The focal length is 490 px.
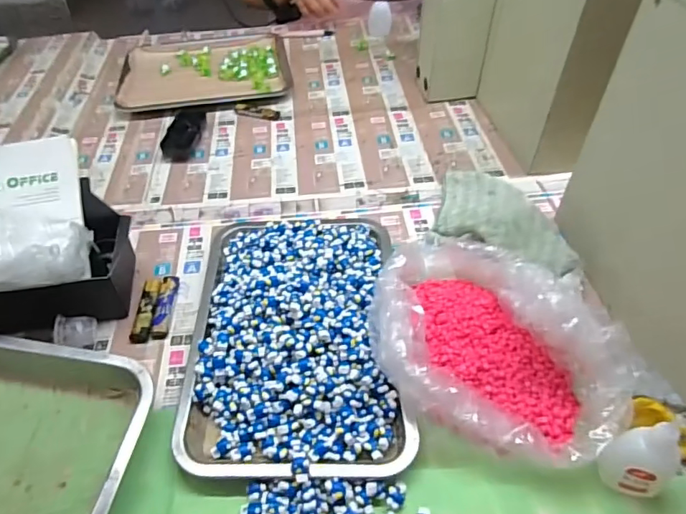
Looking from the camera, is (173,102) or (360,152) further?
(173,102)

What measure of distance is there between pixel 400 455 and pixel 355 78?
2.289 ft

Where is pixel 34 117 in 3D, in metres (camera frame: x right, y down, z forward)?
(-0.545, -0.246, 0.817)

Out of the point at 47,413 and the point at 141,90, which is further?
the point at 141,90

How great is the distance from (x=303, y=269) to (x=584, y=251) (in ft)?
1.065

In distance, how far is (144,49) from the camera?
39.10 inches

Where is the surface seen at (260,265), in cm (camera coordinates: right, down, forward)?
(-9.2, 0.9, 53.3)

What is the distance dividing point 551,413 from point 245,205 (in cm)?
43.9

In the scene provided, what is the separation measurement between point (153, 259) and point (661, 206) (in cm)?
54.7

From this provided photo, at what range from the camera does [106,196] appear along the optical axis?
689mm

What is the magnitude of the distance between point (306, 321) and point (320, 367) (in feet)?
0.153

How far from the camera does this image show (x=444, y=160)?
73.6cm

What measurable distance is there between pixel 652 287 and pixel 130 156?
2.328ft

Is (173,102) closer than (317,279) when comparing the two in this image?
No

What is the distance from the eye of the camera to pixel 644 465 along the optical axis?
15.45 inches

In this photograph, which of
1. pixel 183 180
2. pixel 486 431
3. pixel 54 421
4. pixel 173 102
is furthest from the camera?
pixel 173 102

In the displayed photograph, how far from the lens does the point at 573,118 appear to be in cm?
62.8

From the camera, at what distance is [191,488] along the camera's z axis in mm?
415

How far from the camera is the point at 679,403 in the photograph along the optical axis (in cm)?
43.9

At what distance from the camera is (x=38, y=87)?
0.891m

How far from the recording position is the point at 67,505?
16.00 inches

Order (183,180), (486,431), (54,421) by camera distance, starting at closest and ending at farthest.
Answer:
(486,431), (54,421), (183,180)

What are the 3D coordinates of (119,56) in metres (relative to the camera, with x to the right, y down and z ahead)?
(-0.475, -0.425, 1.000)
